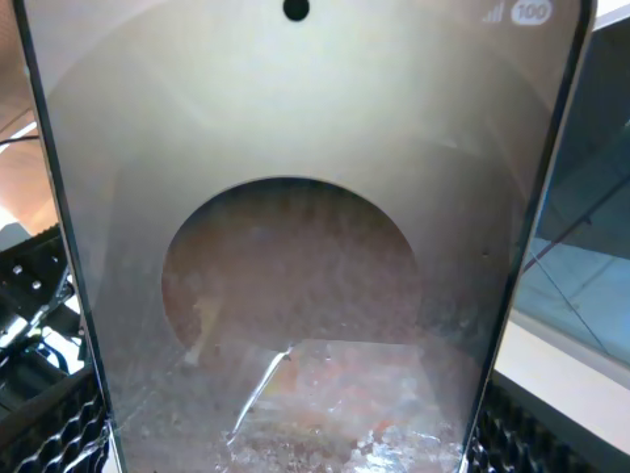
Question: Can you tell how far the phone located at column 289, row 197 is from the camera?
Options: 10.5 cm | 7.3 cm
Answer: 7.3 cm

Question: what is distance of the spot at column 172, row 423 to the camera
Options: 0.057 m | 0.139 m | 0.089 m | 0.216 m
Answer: 0.089 m

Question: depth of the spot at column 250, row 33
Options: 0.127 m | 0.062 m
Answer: 0.062 m

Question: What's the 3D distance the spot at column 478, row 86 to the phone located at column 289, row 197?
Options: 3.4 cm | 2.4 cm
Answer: 3.4 cm

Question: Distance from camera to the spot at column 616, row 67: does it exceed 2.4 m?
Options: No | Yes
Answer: No

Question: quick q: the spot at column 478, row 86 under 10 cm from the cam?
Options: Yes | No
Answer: Yes

